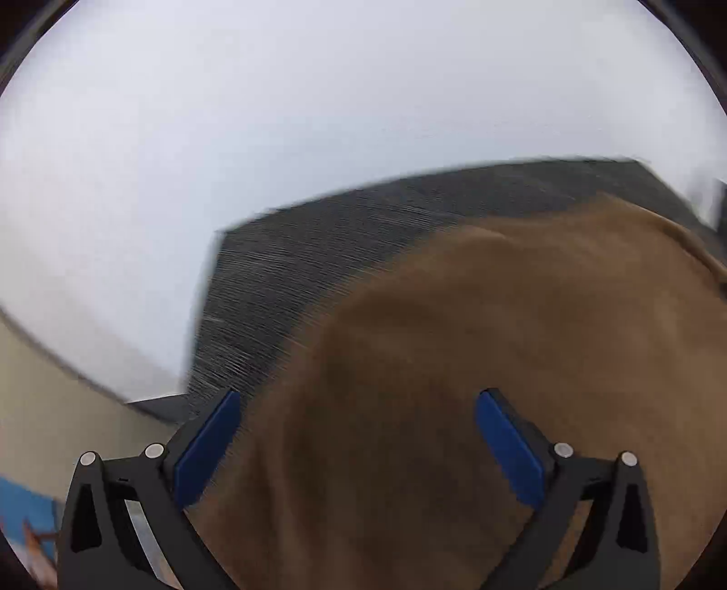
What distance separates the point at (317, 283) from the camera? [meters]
around 0.243 m
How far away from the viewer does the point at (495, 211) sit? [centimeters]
around 26.3 cm
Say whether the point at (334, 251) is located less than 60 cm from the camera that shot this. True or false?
true
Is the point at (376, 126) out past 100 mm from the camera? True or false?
true
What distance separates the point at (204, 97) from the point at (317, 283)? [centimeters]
around 25.7 cm
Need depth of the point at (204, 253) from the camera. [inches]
around 15.0 in
